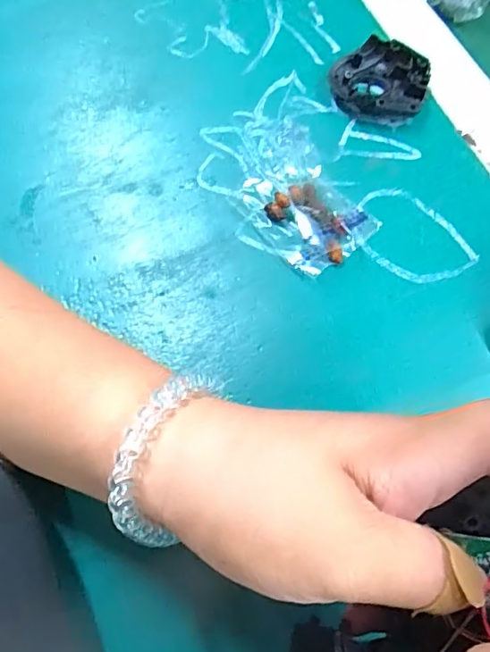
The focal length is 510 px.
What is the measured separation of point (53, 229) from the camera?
0.302 meters

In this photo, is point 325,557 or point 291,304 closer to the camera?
point 325,557

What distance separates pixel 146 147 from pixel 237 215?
0.078 metres

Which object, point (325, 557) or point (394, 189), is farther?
point (394, 189)

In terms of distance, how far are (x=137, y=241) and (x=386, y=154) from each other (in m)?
0.160

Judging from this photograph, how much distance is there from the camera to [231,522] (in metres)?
0.134

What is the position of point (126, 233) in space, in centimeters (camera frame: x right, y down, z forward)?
(-6.9, -5.4, 29.9)

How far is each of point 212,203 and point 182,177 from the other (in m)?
0.027

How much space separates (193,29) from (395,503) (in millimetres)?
346

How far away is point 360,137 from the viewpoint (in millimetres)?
318

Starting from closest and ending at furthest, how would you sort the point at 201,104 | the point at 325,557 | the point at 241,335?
the point at 325,557 < the point at 241,335 < the point at 201,104

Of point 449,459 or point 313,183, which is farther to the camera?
point 313,183

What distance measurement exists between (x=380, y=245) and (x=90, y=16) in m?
0.277

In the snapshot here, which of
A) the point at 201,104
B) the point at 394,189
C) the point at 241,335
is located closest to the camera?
the point at 241,335

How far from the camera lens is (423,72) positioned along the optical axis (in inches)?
12.72

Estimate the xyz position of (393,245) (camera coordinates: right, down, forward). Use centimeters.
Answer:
(8.3, -4.5, 28.8)

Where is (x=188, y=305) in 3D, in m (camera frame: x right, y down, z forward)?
(-0.031, -0.011, 0.279)

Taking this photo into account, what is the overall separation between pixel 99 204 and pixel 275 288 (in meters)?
0.118

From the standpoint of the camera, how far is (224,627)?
8.21 inches

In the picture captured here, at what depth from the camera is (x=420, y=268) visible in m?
0.281

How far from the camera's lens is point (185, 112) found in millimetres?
332

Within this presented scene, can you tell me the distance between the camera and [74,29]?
0.371 meters

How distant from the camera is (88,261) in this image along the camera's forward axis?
0.293 m
